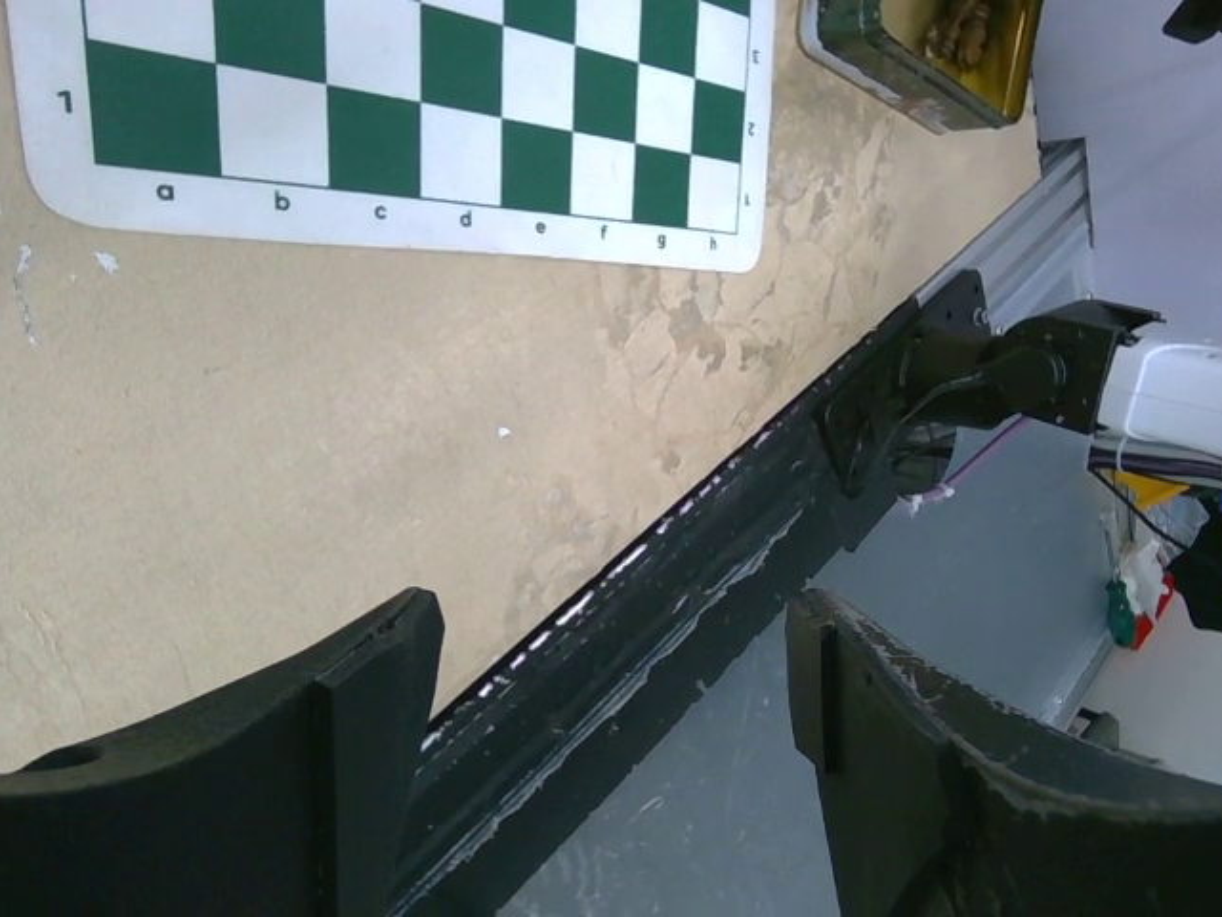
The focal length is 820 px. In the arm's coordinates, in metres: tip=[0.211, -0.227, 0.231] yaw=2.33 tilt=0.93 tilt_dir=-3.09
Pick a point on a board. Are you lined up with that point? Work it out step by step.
Board: at (461, 125)
Spot straight below the gripper: (262, 455)
Error right in the image: about 0.085 m
Error up in the image: about 0.130 m
Image right, in the arm's axes = (cos(yaw), sin(yaw)) = (cos(2.33), sin(2.33)) = (-0.688, 0.725)
Image up, in the arm's axes = (-sin(yaw), cos(yaw)) = (-0.725, -0.688)
Move = error right * image right + error up * image up = 0.085 * (-0.688, 0.725) + 0.130 * (-0.725, -0.688) = (-0.153, -0.028) m
New position = tip + move = (0.211, -0.227) + (-0.153, -0.028) = (0.058, -0.255) m
Length of the move = sqrt((-0.153)^2 + (-0.028)^2) = 0.156 m
Lined up (within 0.02 m)? 0.156 >= 0.02, so no
